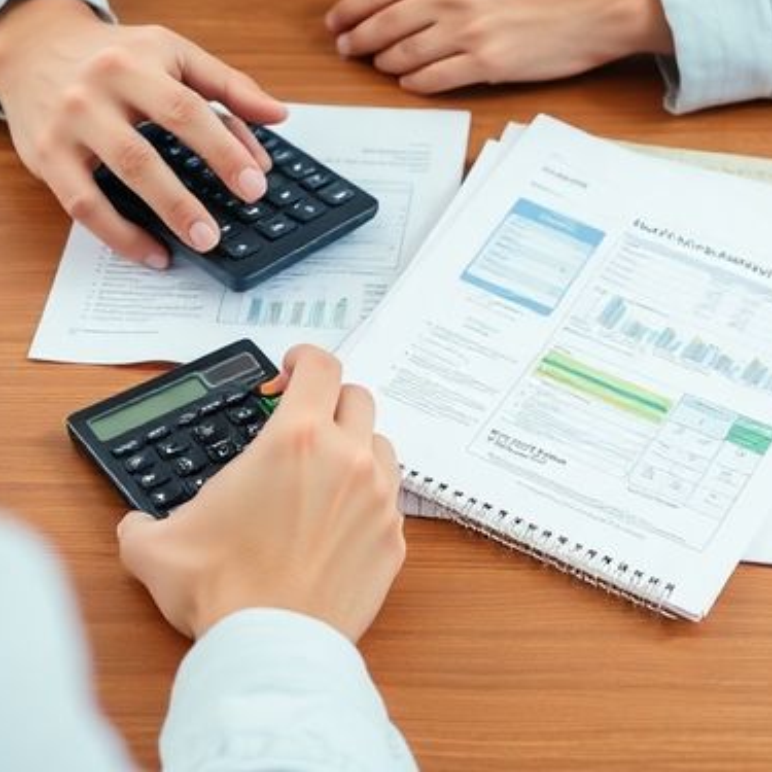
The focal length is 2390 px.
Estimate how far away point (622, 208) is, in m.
1.349
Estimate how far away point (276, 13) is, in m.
1.496
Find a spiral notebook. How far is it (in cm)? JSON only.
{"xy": [620, 359], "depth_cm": 127.4}
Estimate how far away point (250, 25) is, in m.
1.485
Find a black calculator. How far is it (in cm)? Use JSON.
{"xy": [243, 223], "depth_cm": 131.8}
